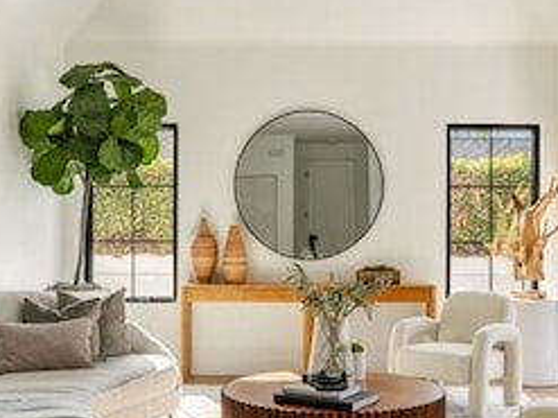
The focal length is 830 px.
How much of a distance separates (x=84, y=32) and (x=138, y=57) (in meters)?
0.46

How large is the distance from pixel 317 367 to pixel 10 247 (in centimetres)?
258

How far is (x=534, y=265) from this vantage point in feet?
20.5

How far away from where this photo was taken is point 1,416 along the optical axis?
3.22 metres

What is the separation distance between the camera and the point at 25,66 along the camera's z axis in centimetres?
600

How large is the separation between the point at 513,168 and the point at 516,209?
0.38 meters

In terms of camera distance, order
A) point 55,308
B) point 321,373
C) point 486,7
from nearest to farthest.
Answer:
point 321,373 < point 55,308 < point 486,7

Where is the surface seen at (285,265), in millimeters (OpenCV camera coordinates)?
(58, 461, 6760)

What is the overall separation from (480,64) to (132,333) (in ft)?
11.9

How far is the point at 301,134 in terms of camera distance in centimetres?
682

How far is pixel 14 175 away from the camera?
574cm

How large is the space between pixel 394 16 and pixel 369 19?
19cm

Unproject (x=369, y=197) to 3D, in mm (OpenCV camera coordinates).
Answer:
(738, -89, 6770)

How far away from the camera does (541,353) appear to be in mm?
6073

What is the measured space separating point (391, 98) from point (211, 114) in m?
1.47

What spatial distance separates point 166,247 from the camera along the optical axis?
22.3 ft

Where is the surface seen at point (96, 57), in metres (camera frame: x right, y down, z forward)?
(-1.46, -1.21, 6.79)

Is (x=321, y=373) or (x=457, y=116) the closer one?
(x=321, y=373)

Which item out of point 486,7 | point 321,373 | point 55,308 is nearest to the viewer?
point 321,373

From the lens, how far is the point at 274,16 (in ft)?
21.7

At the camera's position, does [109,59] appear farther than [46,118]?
Yes

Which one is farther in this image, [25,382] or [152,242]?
[152,242]

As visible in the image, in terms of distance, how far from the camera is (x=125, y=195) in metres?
6.84
